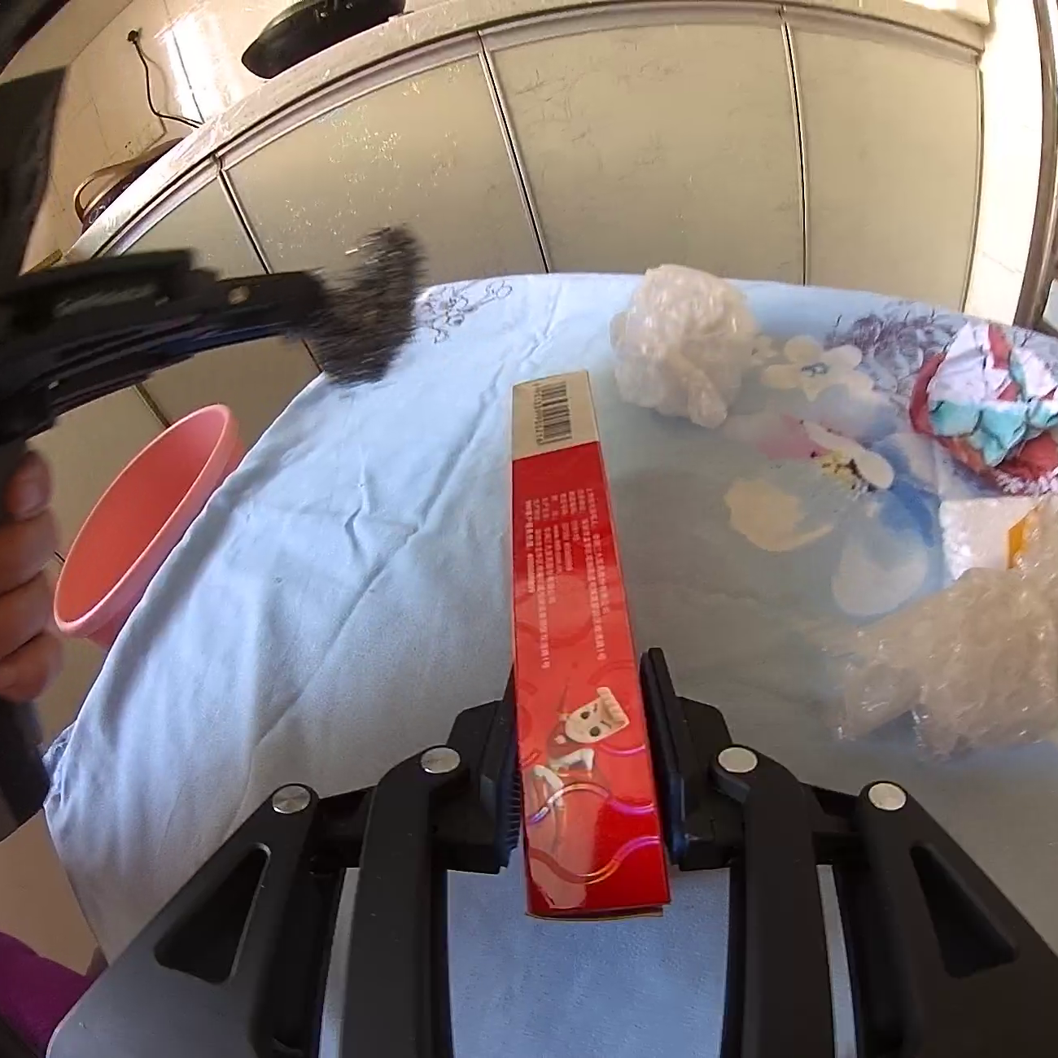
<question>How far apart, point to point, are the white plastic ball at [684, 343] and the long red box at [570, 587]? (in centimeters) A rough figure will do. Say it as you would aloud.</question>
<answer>Eleven centimetres.</answer>
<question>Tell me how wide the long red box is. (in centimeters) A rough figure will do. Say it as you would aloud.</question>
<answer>Two centimetres.</answer>
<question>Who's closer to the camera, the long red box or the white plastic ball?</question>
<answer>The long red box.</answer>
